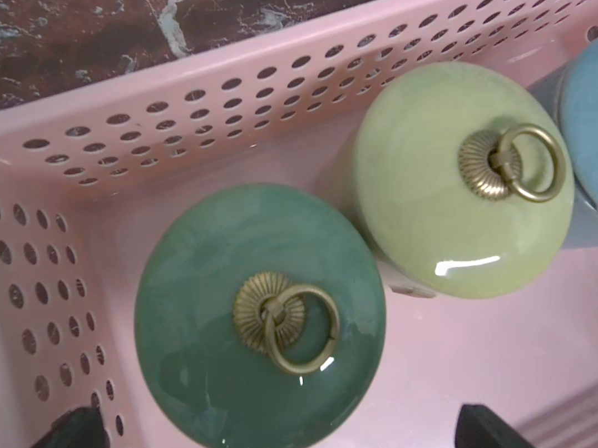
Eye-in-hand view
- If the photo were flipped upside down, which of the green-lidded canister at pixel <259, 300> or the green canister at pixel <448, 178> would end up nearer the top edge?
- The green-lidded canister
- Would light from a torch held at the green canister at pixel <448, 178> have to travel left or right across the picture to reach the green-lidded canister at pixel <259, 300>?
- Left
- With x increasing rightward in the image, would sorting the list [the green-lidded canister at pixel <259, 300>, the green canister at pixel <448, 178>] by ascending x leave it unchanged?
- Yes
